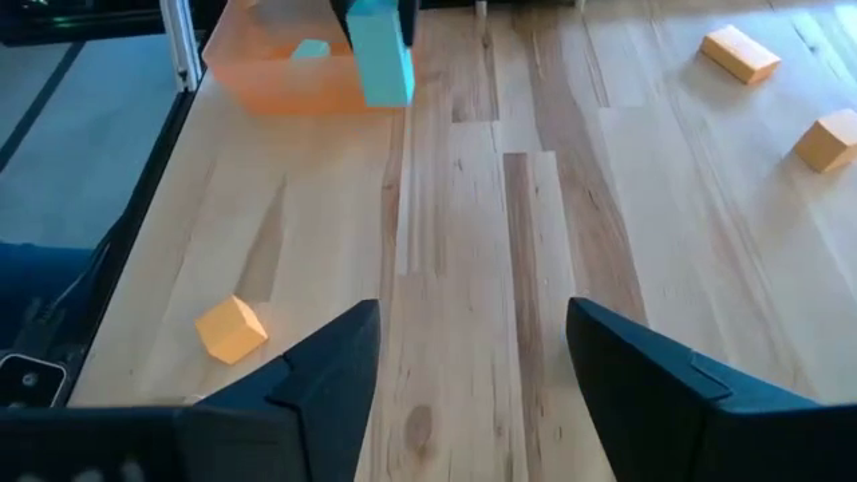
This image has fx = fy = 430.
If a flashlight at the small tan cube at 230,328 were aimed straight at the orange cube at 730,47, which way across the photo would its beam point, left or right? Answer: right
To slide the small tan cube at 230,328 toward the teal block at 382,54, which way should I push it, left or right, from the camera's view? Answer: right
If the picture stays fixed, which way must the frame move to put the orange cube at 730,47 in the centre, left or right? Answer: right
Discarding the one that sits higher in the picture, which of the orange cube at 730,47 or the small tan cube at 230,328 is kept? Answer: the small tan cube
